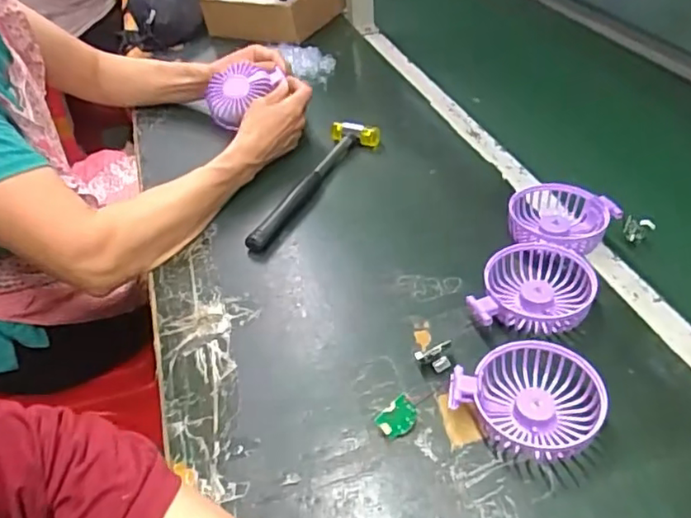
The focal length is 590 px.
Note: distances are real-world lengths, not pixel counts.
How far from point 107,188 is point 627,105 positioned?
873 mm

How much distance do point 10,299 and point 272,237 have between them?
0.332 meters

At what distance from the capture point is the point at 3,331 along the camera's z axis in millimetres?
699

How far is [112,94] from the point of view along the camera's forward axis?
0.886m

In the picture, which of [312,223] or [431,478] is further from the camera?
[312,223]

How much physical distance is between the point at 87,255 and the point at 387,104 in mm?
466

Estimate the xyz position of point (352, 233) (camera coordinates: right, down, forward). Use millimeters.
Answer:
(8, -27, 630)

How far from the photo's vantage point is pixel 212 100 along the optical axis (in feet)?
2.451

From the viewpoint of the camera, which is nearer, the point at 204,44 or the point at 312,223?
the point at 312,223

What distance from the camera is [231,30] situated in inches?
45.50

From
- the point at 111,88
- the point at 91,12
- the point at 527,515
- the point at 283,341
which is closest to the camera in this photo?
the point at 527,515

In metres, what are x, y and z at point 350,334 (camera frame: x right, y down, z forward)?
(0.004, 0.067, 0.521)

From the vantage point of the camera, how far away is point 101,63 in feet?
2.795

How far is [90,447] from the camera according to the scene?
0.357 m

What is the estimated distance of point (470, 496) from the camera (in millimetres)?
402

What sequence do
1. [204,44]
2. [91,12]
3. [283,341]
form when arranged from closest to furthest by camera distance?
[283,341], [204,44], [91,12]

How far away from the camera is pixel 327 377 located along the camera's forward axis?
491 mm

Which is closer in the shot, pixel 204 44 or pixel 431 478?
pixel 431 478

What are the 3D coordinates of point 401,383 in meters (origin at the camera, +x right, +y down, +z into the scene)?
(0.045, 0.100, 0.467)

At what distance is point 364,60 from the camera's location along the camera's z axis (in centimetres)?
95.3

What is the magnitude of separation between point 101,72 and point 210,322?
0.515 metres

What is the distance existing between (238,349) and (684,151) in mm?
760

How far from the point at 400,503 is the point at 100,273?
0.364 meters
